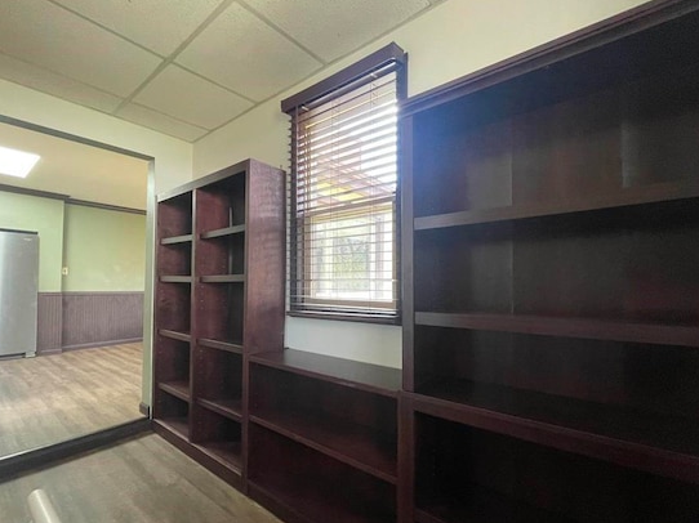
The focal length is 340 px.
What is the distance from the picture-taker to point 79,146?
3.28m

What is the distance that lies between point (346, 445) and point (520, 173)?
4.43 ft

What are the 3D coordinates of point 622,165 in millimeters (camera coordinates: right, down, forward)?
(884, -308, 1172)

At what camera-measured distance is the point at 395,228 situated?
5.50 feet

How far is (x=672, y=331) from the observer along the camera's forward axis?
83 cm

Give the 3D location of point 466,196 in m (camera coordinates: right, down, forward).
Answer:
(0.48, -0.26, 1.44)

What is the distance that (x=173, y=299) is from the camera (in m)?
2.65

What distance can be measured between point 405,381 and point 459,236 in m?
0.61

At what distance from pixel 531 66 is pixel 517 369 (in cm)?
101

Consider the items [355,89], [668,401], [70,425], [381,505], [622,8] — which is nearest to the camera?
[668,401]

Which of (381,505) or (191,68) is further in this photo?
(191,68)

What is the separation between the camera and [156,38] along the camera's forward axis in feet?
5.78

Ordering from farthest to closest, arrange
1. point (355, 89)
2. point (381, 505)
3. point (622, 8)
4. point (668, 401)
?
point (355, 89), point (381, 505), point (622, 8), point (668, 401)

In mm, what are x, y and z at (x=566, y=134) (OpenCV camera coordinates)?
(765, -445, 1269)

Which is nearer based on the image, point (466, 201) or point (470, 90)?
point (470, 90)

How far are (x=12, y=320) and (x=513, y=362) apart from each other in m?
6.42

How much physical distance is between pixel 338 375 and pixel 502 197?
998 millimetres

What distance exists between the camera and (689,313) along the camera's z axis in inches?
41.1

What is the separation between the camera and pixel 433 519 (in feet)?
3.63

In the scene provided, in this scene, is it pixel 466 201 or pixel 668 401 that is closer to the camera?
pixel 668 401

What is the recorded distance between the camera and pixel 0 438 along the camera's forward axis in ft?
7.21

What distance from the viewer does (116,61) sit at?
193 cm

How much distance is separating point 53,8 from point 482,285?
2303mm
